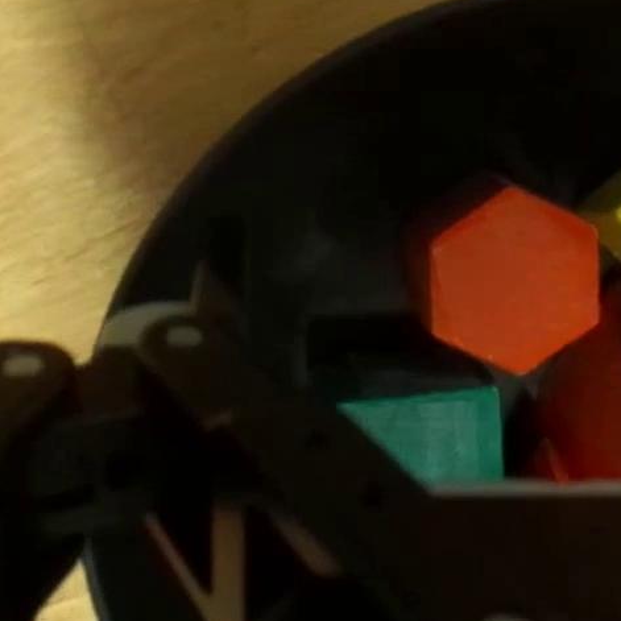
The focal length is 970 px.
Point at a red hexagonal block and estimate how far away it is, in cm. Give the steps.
Pixel: (513, 281)
Edge pixels: (427, 238), (598, 321)
Apparent size = √((598 - 427)² + (321 - 238)²) = 190 px
True size ≈ 3.9 cm
Depth = focal length · true size / apparent size = 970 · 3.9 / 190 = 19.9 cm
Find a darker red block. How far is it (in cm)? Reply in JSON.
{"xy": [604, 412], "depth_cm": 20.8}
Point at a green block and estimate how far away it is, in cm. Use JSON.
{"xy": [437, 435], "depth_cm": 19.9}
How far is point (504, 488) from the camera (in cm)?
9.8
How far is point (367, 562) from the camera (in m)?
0.076
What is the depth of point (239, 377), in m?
0.110
